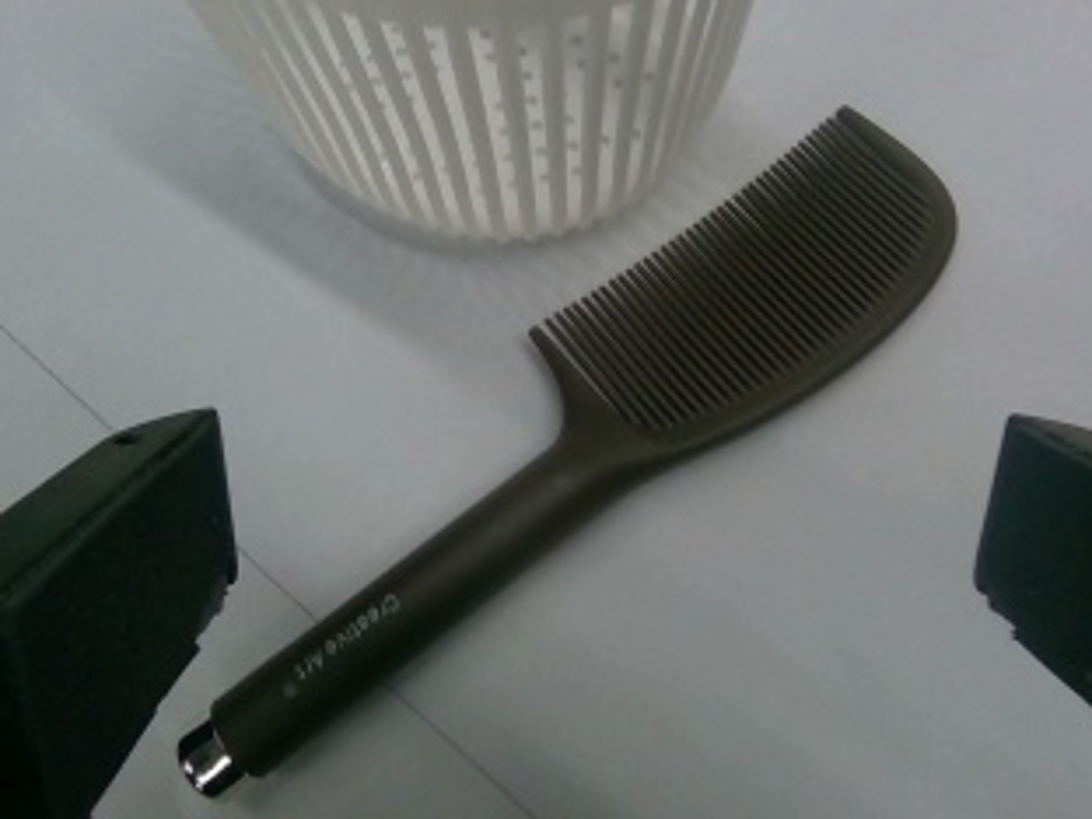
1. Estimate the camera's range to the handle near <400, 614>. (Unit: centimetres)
approximately 15.7 centimetres
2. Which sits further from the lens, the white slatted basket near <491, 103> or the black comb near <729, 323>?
the black comb
